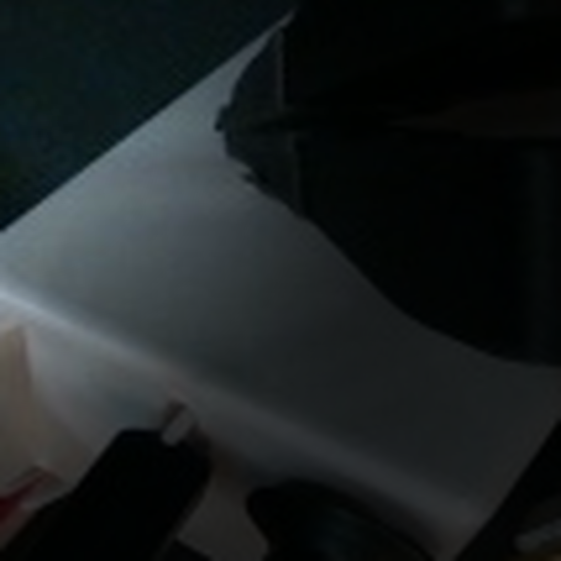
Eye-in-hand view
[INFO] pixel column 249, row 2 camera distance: 0.215 m
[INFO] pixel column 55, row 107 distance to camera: 0.240 m
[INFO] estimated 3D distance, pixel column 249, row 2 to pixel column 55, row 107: 0.056 m
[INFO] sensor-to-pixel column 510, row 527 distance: 0.227 m
